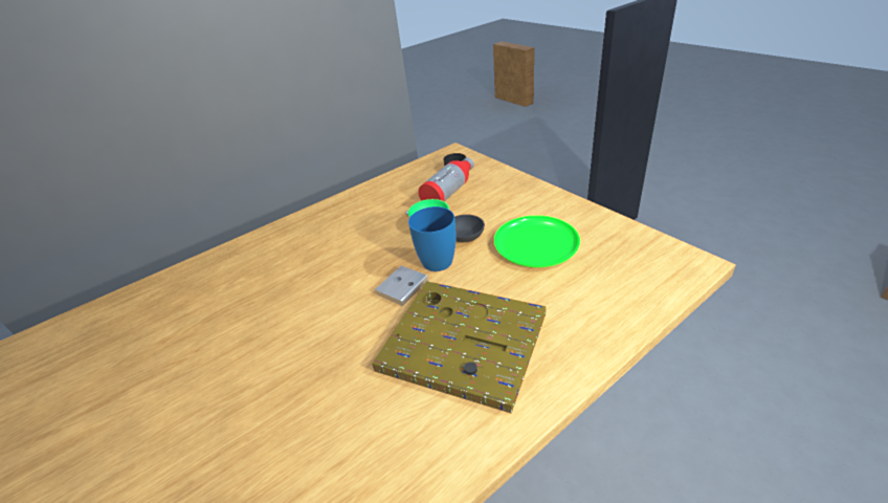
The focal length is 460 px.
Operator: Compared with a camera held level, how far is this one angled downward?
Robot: approximately 37 deg
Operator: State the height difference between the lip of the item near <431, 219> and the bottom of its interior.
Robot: approximately 3.6 in
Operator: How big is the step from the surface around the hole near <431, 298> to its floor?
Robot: approximately 0.7 in
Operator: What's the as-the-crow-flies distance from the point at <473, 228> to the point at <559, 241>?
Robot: approximately 6.9 in
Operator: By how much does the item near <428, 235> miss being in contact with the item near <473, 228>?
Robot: approximately 0.7 in
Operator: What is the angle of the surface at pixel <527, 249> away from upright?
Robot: approximately 90 deg
